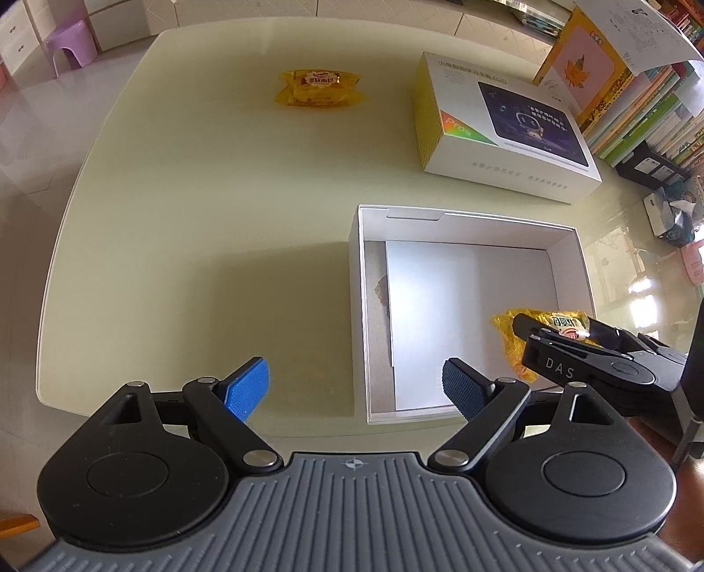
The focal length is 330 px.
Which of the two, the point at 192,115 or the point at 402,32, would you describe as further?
the point at 402,32

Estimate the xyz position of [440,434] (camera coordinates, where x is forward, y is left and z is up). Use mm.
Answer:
(283, -80, -144)

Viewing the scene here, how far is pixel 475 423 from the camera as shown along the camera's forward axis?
7.2 cm

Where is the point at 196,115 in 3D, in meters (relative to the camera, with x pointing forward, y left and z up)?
(0.355, 0.212, 0.224)

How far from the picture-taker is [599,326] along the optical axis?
0.22 m

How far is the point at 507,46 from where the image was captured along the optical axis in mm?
1004

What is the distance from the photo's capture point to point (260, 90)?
381 millimetres

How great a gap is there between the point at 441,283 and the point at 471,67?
0.31 m

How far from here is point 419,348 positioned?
0.976 ft

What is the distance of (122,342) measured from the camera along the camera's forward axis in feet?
0.85

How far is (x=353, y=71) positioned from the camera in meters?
0.42

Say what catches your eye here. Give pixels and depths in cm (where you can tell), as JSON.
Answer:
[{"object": "white box lid", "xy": [506, 132], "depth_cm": 32.6}, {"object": "purple stool", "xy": [73, 44]}]

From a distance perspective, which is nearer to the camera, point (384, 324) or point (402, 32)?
point (384, 324)

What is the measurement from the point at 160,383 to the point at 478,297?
32.6 centimetres

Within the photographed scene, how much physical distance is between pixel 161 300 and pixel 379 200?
251 millimetres

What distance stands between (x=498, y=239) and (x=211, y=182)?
0.32m

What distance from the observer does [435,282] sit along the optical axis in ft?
1.05
